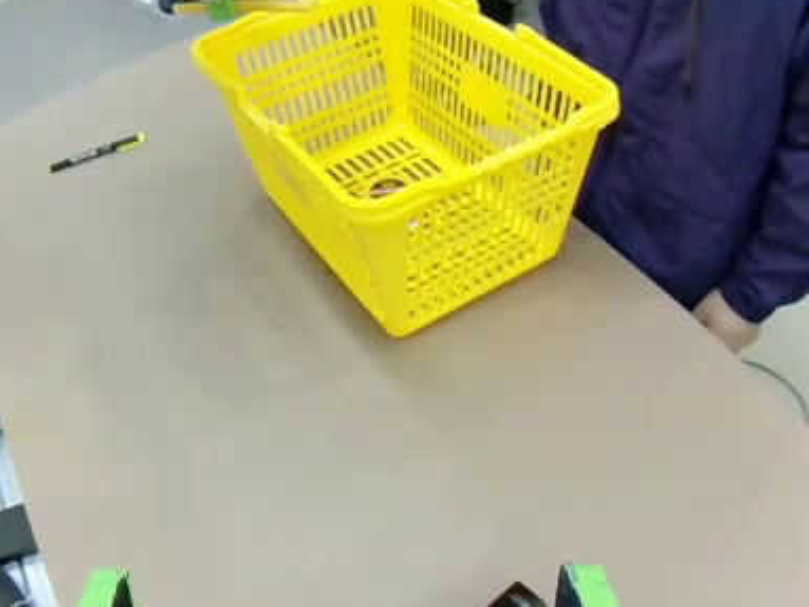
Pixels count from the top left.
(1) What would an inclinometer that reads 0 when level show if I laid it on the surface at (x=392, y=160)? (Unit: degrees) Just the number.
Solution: 0
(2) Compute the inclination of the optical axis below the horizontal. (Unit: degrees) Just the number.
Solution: 47
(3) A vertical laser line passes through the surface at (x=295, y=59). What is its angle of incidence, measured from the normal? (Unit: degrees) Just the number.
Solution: 79
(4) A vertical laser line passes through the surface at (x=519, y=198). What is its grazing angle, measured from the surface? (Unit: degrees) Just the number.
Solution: 9
